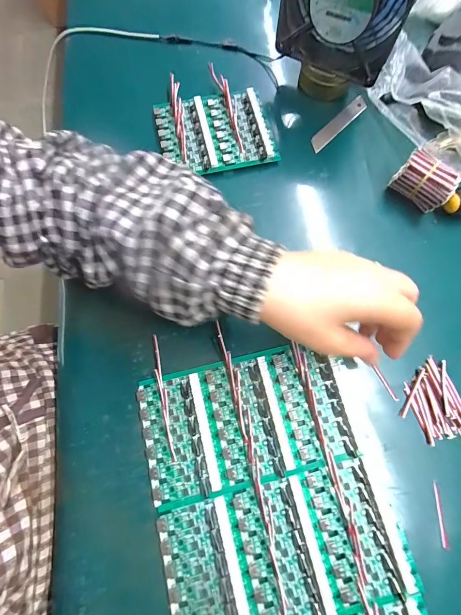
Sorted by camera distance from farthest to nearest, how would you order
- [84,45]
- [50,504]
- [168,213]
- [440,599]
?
[84,45] > [50,504] > [440,599] > [168,213]

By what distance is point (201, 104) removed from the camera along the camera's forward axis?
0.366 metres

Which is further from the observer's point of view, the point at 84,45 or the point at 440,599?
the point at 84,45

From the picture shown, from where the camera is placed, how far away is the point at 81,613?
0.242 metres

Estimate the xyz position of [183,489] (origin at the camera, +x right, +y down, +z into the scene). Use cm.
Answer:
(-3.9, 15.2, 26.6)

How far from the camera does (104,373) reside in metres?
0.306

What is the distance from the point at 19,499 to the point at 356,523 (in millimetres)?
272

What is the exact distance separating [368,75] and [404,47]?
52 millimetres

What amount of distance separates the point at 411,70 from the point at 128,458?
0.498m

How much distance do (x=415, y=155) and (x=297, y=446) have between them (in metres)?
0.294

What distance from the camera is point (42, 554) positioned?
0.918 ft

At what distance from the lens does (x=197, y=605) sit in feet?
0.798

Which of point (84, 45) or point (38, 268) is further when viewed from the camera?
point (38, 268)

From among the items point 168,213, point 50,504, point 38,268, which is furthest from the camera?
point 38,268

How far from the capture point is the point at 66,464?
0.275 meters

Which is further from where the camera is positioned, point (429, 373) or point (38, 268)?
point (38, 268)

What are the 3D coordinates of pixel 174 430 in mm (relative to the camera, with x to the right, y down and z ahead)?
(-49, 108, 279)

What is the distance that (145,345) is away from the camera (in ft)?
0.988

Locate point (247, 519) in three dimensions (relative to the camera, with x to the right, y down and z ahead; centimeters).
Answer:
(1.3, 17.2, 25.8)

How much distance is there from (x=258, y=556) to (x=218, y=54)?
0.551 m

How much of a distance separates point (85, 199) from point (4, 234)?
0.200ft

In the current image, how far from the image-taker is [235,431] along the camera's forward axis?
0.279 m

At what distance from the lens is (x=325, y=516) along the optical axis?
259 millimetres
